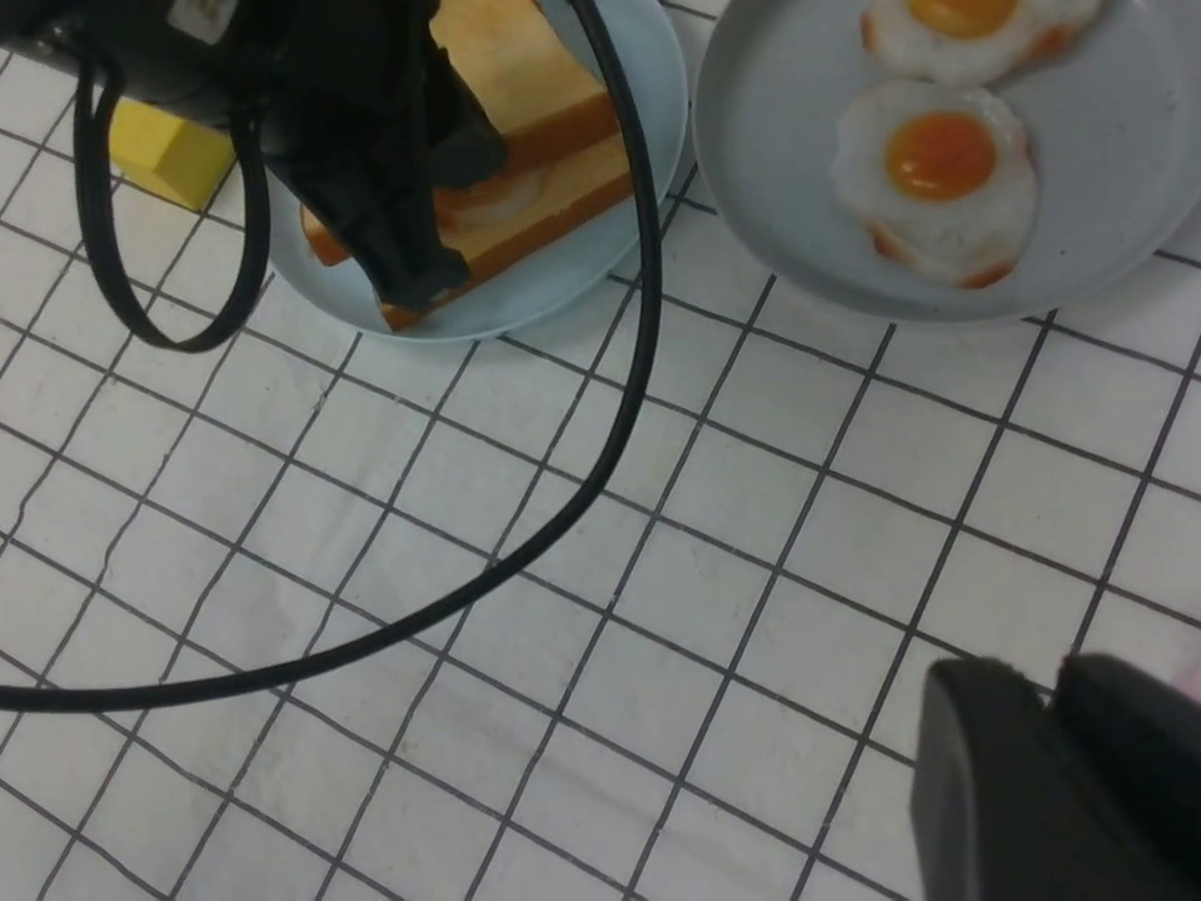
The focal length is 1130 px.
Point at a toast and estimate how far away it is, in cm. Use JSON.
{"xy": [563, 179], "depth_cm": 44.3}
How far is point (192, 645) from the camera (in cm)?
44.0
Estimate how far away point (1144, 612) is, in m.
0.37
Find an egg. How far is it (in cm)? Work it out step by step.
Location: (935, 179)
Edge pixels: (831, 167), (1037, 198)
Apparent size = sqrt((1037 - 831)^2 + (198 - 167)^2) = 208 px
Actual size ≈ 7.5 cm
Distance = focal length * actual size / apparent size = 1130 * 7.5 / 208 = 40.7 cm
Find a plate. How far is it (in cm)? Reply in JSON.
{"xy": [1119, 104], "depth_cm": 42.1}
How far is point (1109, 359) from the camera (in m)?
0.40
